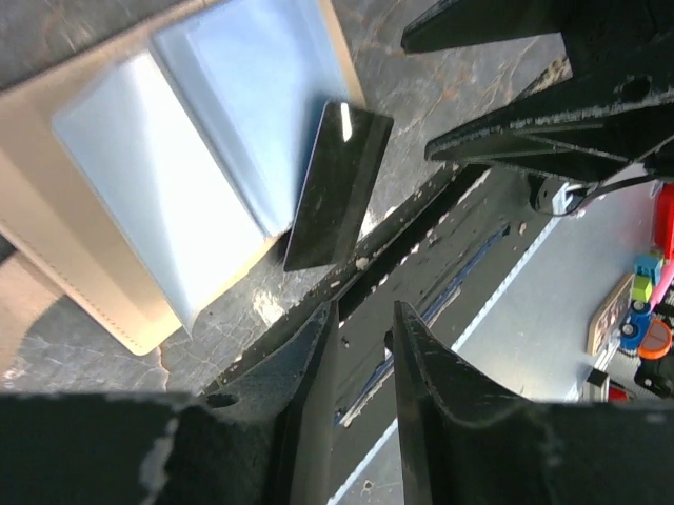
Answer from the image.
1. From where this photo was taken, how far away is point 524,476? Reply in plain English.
Somewhere near 0.033 m.
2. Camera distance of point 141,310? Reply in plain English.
Approximately 0.192 m.
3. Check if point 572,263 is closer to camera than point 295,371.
No.
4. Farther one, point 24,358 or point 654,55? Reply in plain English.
Farther: point 24,358
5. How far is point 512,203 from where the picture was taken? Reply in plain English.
Approximately 0.375 m.
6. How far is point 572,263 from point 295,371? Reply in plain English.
About 0.507 m.
